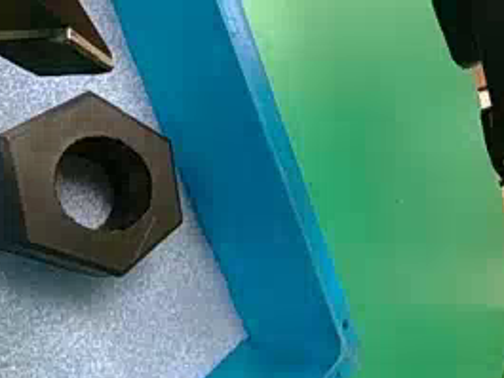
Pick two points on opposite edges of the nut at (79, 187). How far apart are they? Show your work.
Actual span ≈ 8.4 cm
Edges: (64, 105), (95, 271)
Span in pixels = √((95 - 64)² + (271 - 105)²) = 169 px
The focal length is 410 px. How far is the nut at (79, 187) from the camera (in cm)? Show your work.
Distance = focal length × actual span / span in pixels = 410 × 8.4 / 169 = 20.4 cm
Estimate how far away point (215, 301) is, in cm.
31.1
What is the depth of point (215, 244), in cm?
30.4
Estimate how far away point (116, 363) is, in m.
0.25
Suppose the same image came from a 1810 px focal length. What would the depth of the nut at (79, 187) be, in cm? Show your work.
Distance = focal length × actual span / span in pixels = 1810 × 8.4 / 169 = 90.0 cm
